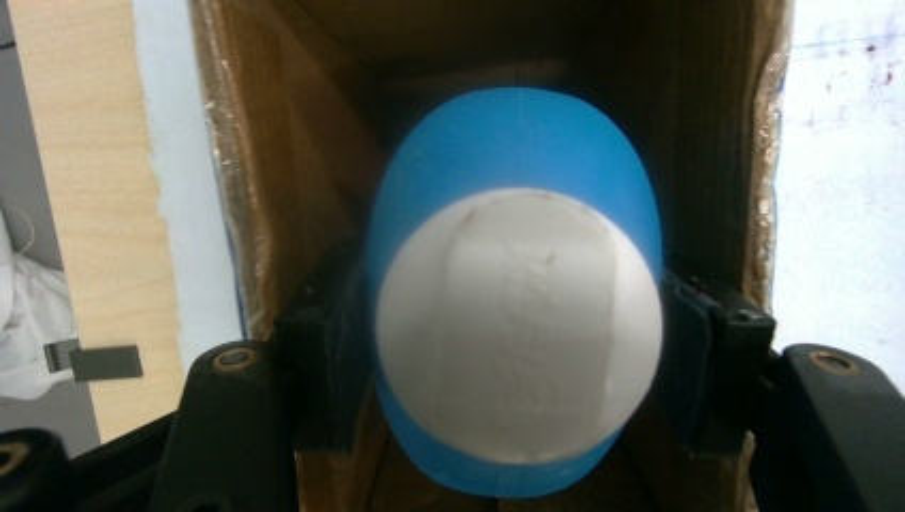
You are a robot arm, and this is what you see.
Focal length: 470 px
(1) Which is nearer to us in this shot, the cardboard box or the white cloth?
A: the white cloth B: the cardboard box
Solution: B
